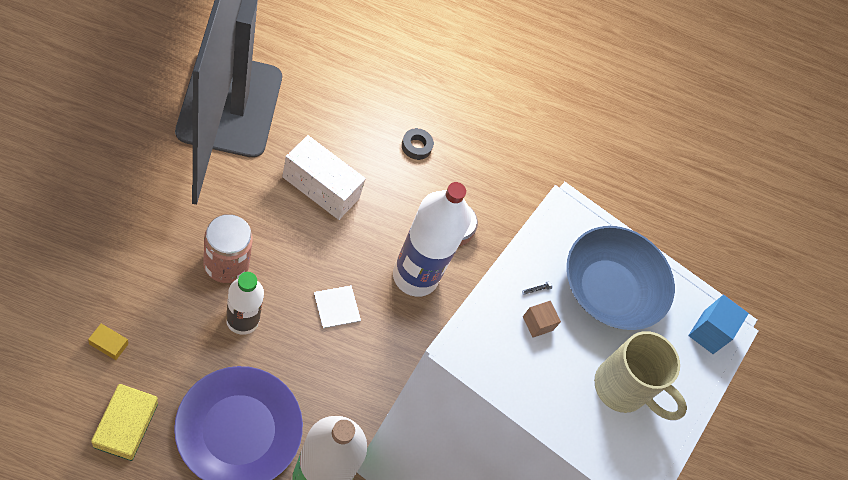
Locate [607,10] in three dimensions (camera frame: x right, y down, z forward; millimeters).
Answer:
(421, -526, 2179)

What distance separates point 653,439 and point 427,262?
0.603 m

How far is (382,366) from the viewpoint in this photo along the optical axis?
166.0 cm

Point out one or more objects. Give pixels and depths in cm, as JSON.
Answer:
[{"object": "monitor", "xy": [212, 88], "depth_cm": 147.2}, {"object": "jar", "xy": [227, 248], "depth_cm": 157.1}]

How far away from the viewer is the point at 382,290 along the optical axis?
1.728 m

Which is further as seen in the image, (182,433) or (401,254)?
(401,254)

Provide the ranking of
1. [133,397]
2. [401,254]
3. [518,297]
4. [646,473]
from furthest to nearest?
1. [401,254]
2. [133,397]
3. [518,297]
4. [646,473]

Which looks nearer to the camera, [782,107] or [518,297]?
[518,297]

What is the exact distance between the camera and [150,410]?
59.20 inches

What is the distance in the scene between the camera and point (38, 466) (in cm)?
146.4

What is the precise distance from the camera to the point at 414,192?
1840mm

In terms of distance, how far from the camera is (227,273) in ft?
5.345

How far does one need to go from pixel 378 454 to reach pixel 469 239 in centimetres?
50.8

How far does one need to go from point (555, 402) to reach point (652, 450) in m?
0.125

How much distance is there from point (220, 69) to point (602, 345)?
771mm

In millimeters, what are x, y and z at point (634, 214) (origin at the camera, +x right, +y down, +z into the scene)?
(427, -52, 1929)

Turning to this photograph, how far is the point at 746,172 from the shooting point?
6.707ft

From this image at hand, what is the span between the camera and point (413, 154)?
1.862m
